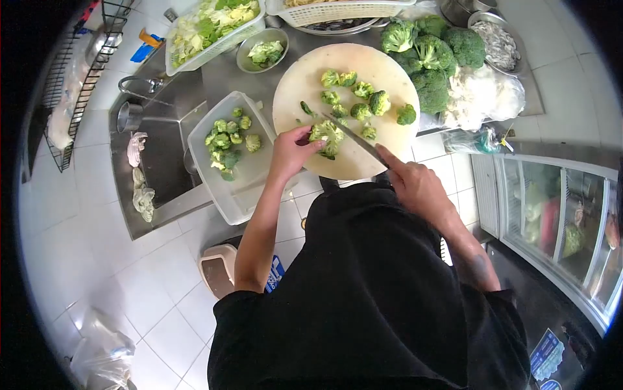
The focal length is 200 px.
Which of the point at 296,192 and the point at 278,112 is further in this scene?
the point at 296,192

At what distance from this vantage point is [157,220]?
71.5 centimetres

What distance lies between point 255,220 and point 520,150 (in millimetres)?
984

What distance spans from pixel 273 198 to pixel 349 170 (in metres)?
0.199

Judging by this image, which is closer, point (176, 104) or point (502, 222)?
point (176, 104)

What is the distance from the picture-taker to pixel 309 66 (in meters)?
0.431

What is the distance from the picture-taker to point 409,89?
1.347 ft

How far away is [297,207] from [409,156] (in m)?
0.876

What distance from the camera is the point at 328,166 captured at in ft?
1.546

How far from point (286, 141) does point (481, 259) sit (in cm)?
43.4

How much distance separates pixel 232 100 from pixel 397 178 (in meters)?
0.553

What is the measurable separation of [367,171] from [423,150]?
3.433 ft

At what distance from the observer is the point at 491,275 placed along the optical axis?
0.267m

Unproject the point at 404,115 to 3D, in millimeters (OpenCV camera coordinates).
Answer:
(172, -188, 396)

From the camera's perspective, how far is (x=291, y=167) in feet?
1.209

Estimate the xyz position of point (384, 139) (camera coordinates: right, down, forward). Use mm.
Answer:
(398, -420, 1309)

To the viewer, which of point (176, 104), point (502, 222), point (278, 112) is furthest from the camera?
point (502, 222)

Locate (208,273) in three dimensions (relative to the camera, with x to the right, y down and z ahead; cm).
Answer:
(-68.4, 42.1, 95.4)

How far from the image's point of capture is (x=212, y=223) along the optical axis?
121.4 centimetres

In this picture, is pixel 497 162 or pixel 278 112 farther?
pixel 497 162

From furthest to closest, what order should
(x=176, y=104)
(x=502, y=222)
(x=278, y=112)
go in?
(x=502, y=222) > (x=176, y=104) > (x=278, y=112)

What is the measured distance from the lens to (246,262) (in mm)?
355

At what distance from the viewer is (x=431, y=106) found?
1.466 feet
